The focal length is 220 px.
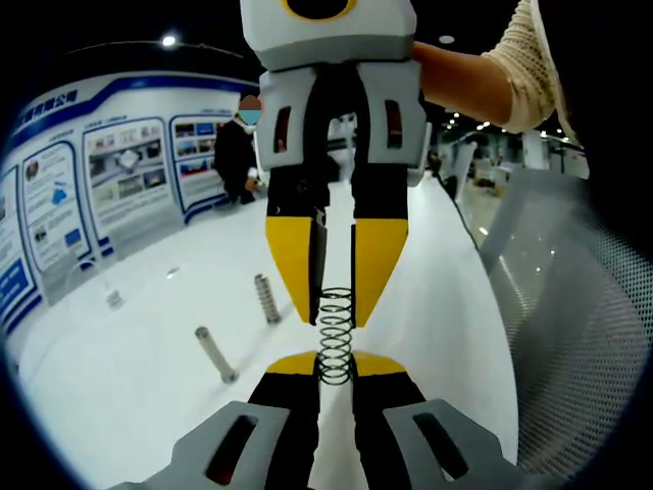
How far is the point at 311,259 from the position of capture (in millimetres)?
87

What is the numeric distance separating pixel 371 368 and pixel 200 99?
287.1 centimetres

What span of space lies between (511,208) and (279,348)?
0.388m

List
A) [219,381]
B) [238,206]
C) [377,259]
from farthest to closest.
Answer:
[238,206]
[219,381]
[377,259]

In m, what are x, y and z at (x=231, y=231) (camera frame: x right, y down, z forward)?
(-0.333, -0.065, 0.675)

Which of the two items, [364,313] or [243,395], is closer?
[364,313]

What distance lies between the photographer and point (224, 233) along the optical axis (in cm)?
66.7

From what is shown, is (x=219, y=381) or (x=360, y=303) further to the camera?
(x=219, y=381)

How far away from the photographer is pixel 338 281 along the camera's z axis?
0.297 metres

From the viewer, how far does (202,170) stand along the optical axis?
198.1 cm

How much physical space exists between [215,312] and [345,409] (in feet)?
0.693

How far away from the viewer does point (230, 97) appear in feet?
6.800

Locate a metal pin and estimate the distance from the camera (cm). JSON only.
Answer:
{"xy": [215, 352], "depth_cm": 14.1}

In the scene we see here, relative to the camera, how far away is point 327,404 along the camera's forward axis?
0.131 m

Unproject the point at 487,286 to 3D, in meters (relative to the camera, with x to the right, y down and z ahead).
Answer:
(0.204, 0.046, 0.224)

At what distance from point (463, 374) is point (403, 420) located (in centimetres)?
12.9

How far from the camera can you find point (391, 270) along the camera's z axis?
8.0 cm

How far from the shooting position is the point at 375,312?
0.737 feet

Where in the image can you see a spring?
(336, 329)
